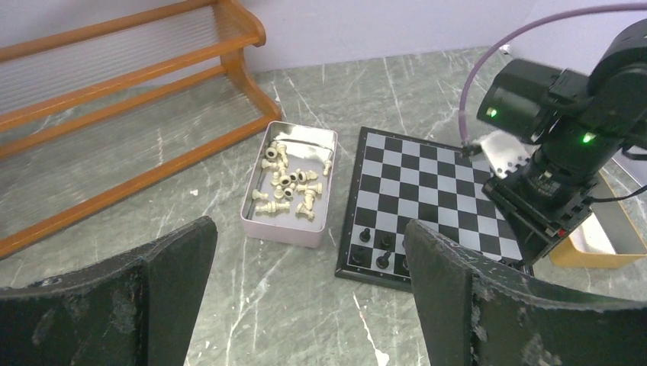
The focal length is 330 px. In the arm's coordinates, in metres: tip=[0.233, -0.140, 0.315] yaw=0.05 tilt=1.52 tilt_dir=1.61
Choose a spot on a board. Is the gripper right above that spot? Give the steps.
Board: at (416, 182)
Where the gripper would land: (288, 350)
Error right in the picture ~ 0.194 m
Error up in the picture ~ 0.253 m
Picture right, in the arm's axes = (cos(yaw), sin(yaw)) = (cos(0.05), sin(0.05)) = (0.999, 0.050)
Picture up, in the arm's axes = (-sin(yaw), cos(yaw)) = (-0.050, 0.999)
Move = error right * picture right + error up * picture up = 0.194 * (0.999, 0.050) + 0.253 * (-0.050, 0.999) = (0.181, 0.262) m
New position = tip + move = (0.233, -0.140) + (0.181, 0.262) = (0.414, 0.122) m
Distance to move = sqrt(0.181**2 + 0.262**2) = 0.318 m
Lined up (within 0.02 m)? 0.318 >= 0.02, so no
